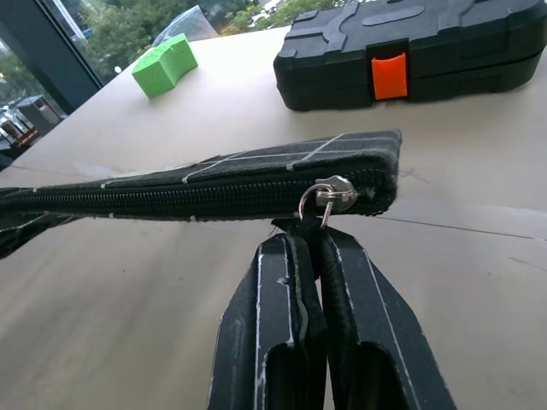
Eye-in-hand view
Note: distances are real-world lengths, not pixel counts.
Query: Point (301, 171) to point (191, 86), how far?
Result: About 0.442 meters.
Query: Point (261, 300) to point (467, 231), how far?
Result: About 0.167 meters.
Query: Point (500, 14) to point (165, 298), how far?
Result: About 0.309 meters.
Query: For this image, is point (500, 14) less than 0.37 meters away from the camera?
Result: Yep.
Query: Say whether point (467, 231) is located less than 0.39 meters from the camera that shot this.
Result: Yep.
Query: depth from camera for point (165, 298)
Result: About 0.236 meters.
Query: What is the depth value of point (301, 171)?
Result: About 0.093 meters.
